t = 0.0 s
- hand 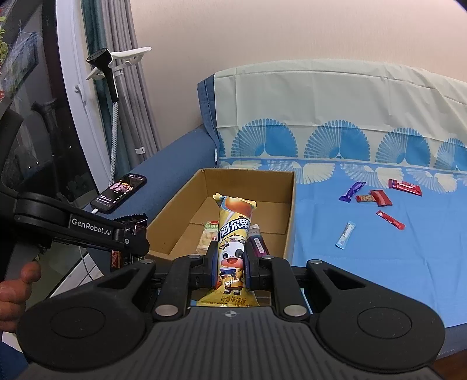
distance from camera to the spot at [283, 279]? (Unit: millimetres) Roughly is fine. Around 77 mm.
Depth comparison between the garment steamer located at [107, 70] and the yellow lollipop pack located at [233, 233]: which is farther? The garment steamer.
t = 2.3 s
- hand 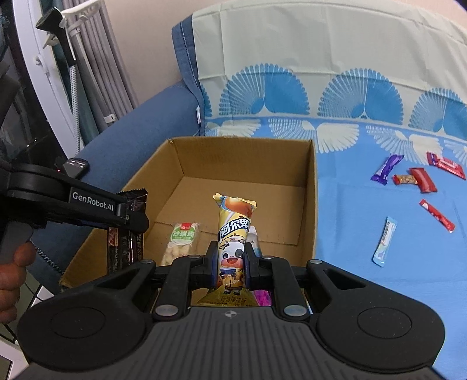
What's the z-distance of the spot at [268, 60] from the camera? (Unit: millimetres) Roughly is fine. Around 533 mm.
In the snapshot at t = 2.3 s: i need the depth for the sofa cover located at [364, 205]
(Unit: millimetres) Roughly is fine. Around 372 mm.
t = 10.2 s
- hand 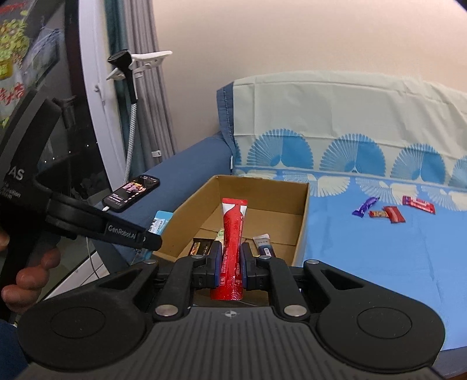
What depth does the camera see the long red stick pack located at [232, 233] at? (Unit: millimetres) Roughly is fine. Around 152 mm.
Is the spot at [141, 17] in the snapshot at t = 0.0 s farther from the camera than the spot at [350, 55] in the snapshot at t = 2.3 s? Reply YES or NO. YES.
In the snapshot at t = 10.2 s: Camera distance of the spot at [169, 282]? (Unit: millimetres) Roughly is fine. Around 72 mm.
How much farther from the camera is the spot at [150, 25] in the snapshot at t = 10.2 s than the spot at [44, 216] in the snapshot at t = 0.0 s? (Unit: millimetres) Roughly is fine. 790 mm.
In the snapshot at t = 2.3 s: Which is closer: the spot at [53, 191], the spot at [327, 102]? The spot at [53, 191].
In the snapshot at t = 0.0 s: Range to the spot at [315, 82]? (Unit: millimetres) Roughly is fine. Around 714 mm.
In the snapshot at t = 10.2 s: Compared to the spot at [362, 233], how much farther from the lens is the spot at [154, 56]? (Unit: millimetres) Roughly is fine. Around 211 mm.
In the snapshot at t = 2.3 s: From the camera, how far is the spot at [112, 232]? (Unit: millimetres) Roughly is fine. Around 200 mm.
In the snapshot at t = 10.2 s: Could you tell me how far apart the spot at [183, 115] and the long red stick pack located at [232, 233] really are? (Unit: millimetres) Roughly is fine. Around 1190 mm.
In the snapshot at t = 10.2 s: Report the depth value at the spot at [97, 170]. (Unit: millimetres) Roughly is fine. Around 1203 mm.
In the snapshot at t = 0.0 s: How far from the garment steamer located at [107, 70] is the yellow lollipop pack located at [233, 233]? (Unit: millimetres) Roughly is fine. Around 965 mm.
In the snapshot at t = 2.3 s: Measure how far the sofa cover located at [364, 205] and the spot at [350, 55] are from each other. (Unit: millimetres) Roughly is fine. Around 417 mm.
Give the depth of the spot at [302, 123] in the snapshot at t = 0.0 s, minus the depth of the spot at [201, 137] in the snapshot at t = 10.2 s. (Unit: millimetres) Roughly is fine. -433 mm.
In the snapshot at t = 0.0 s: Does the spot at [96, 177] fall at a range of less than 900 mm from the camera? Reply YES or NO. NO.
